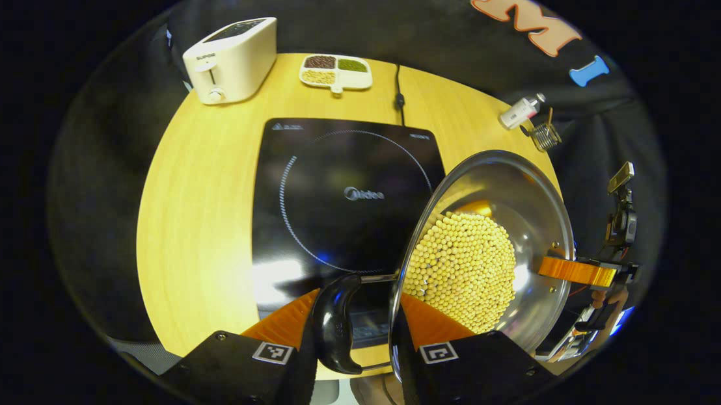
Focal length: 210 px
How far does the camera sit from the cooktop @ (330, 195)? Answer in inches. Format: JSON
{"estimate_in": 9.7}
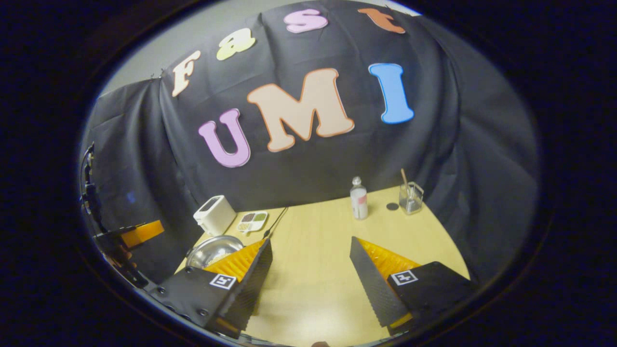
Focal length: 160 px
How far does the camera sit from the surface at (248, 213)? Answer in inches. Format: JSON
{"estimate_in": 29.9}
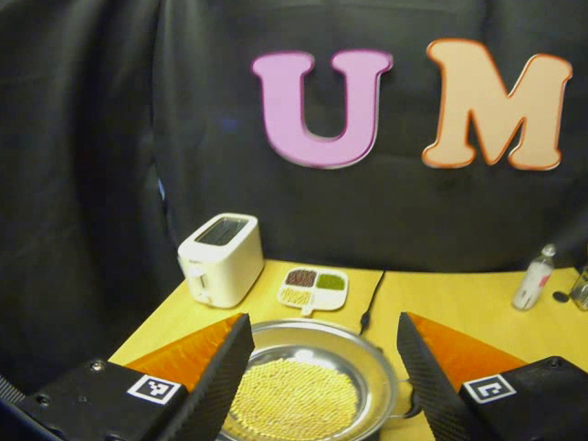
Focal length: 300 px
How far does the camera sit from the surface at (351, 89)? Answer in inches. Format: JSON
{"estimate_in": 21.2}
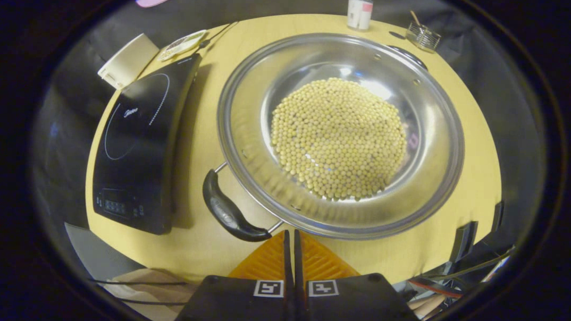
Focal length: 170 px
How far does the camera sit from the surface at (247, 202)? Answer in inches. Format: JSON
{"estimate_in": 8.4}
